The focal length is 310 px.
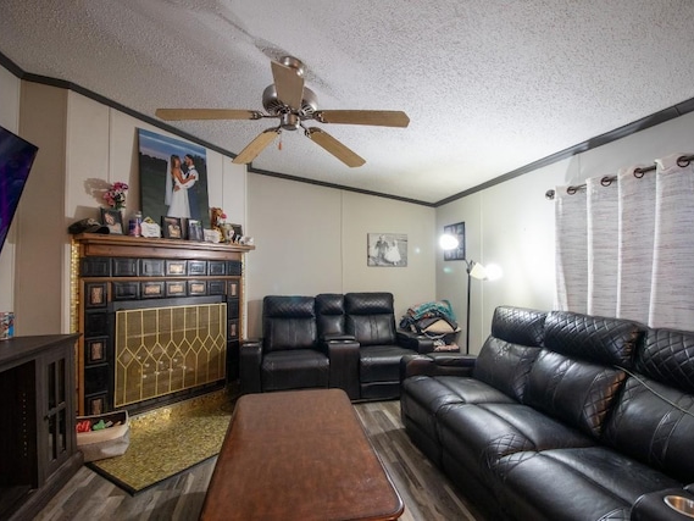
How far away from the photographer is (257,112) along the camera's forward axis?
172 cm

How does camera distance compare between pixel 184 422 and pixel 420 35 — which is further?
pixel 184 422

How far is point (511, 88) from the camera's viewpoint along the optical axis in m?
1.84

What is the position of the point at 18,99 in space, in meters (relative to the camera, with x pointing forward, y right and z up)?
(2.21, -2.21, 1.09)

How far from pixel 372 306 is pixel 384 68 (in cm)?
273

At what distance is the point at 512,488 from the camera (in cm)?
131

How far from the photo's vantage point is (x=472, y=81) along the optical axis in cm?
182

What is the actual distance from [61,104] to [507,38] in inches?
115

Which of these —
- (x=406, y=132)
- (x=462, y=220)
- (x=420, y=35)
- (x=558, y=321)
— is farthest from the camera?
(x=462, y=220)

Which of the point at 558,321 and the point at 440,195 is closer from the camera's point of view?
the point at 558,321

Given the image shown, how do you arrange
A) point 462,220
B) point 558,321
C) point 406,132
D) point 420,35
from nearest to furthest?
point 420,35
point 558,321
point 406,132
point 462,220

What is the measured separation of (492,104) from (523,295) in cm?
183

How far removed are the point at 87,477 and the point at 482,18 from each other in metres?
3.42

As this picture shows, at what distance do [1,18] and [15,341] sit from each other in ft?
5.87

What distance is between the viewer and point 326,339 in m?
3.37

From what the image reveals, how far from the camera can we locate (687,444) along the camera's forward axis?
49.9 inches

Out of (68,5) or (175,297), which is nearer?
(68,5)

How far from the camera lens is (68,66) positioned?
2.12 meters

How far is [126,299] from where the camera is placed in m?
2.59

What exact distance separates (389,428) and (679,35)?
2.99m

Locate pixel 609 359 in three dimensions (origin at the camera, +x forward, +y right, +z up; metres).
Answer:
(1.74, 1.53, -0.57)

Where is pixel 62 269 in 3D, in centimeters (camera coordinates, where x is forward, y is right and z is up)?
(230, -200, -6)

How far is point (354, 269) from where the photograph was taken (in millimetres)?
4276
